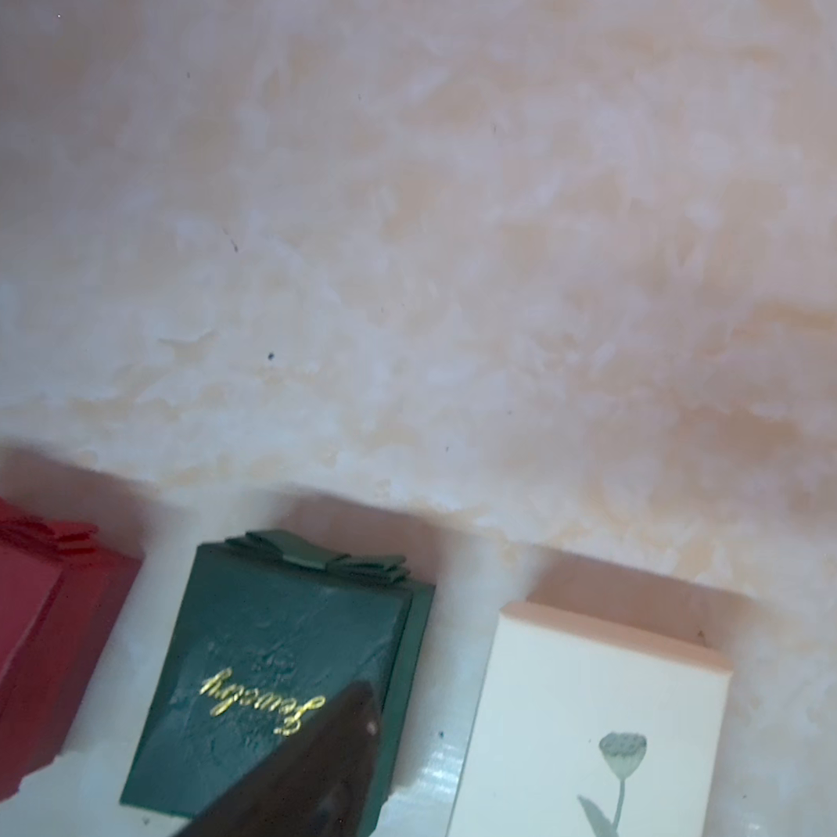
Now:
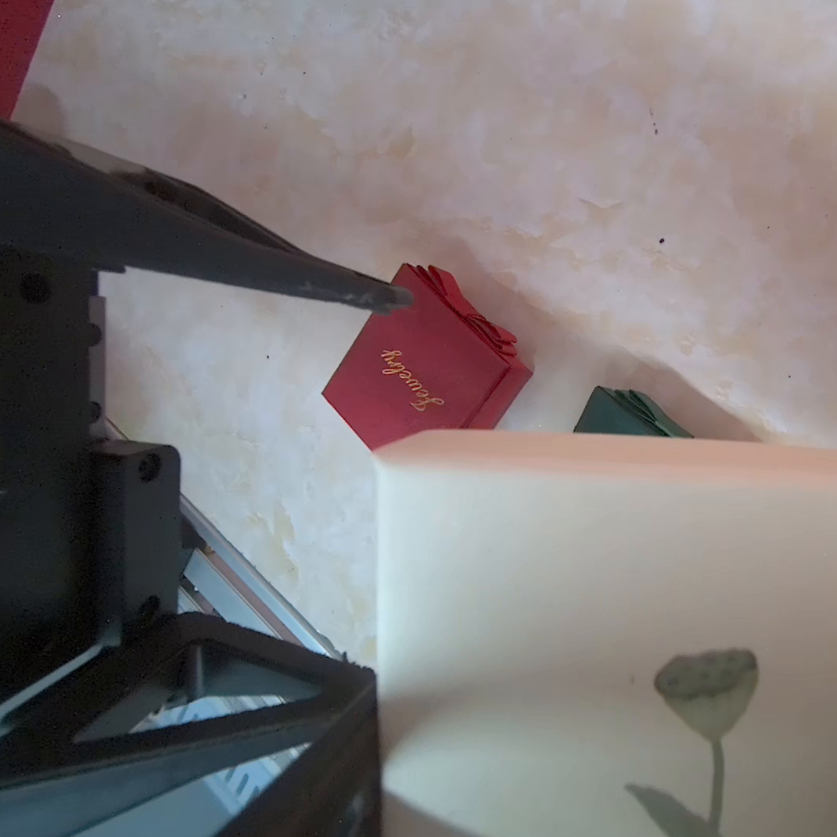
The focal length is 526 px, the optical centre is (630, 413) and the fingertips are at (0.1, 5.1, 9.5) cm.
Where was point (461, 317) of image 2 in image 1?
out of view
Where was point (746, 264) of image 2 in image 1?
[369, 353]
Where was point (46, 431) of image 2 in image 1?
out of view
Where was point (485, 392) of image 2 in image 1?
[38, 614]
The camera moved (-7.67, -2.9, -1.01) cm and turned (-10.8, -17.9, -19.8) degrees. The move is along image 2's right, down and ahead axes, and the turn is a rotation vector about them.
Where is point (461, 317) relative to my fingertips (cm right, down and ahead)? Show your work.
Same point in image 1: out of view, so can't triangulate
Estimated depth ≈ 26.6 cm
Right of the camera ≈ -8.6 cm
Down from the camera ≈ -4.5 cm
From the fingertips = (right, down, depth) − fingertips = (-8.6, -4.5, 26.6) − (0.1, 5.1, 9.5) = (-8.7, -9.6, 17.1) cm
Between the fingers? no
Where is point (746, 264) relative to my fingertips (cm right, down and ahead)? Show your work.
Same point in image 1: (369, 353)
Lens distortion: small
Corrected for the turn = (369, 353) rotated by (10.8, 17.9, 19.8) degrees = (591, 205)
Parallax in x = 591 − 746 = -155 px
Pixels from centre = 591 − 630 = -39 px
Depth = (focal length × move right − pixels from centre × move ahead) ÷ parallax = (526 × (-7.67) − (-39) × (-1.01)) ÷ (-155) = (-4034.42 − 39.39) ÷ (-155) = -4073.81 ÷ (-155) = 26.3 cm
Right of the camera ≈ 5.8 cm
Down from the camera ≈ -6.9 cm
From the fingertips = (right, down, depth) − fingertips = (5.8, -6.9, 26.3) − (0.1, 5.1, 9.5) = (5.7, -12.0, 16.8) cm
Between the fingers? no
